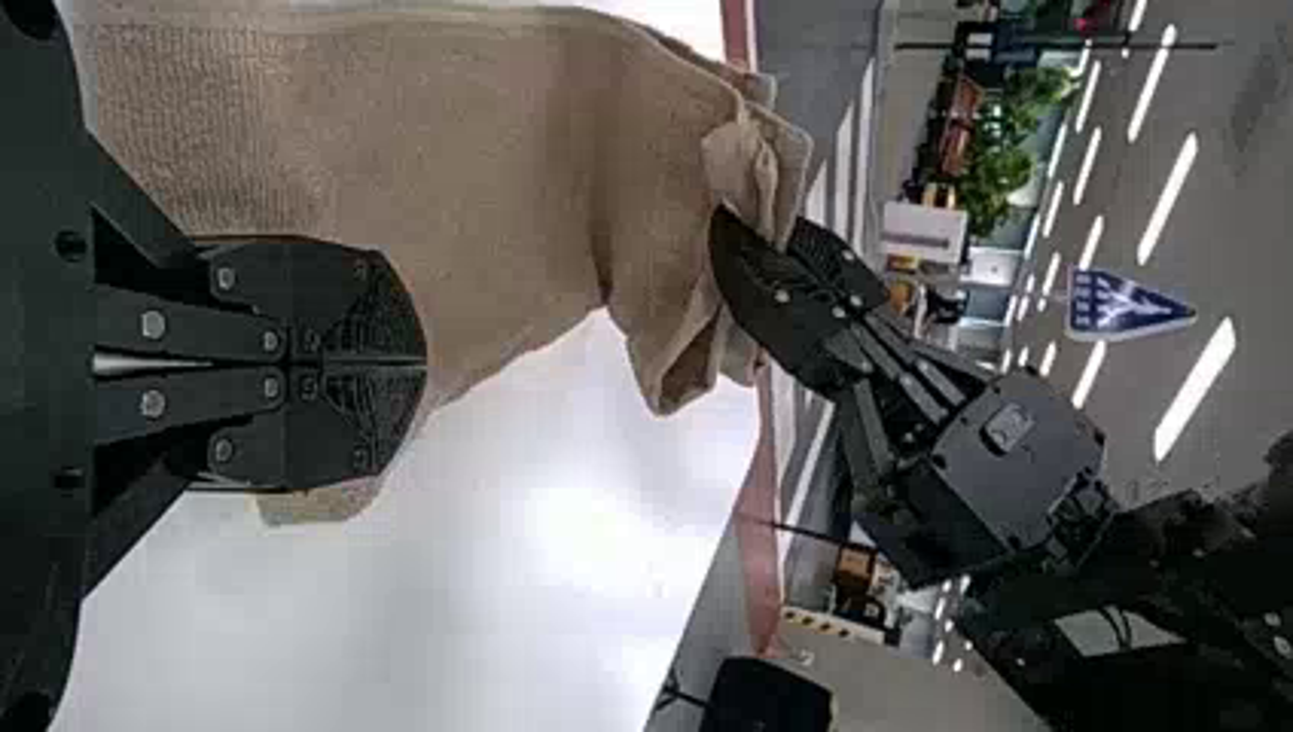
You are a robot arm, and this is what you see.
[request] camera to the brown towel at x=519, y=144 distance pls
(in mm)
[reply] 309 millimeters or so.
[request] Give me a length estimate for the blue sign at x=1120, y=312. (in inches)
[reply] Around 19.0 inches long.
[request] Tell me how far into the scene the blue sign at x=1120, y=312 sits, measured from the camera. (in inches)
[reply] It's 114.7 inches away.
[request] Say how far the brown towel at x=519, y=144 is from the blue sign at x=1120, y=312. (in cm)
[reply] Looks like 339.3 centimeters.
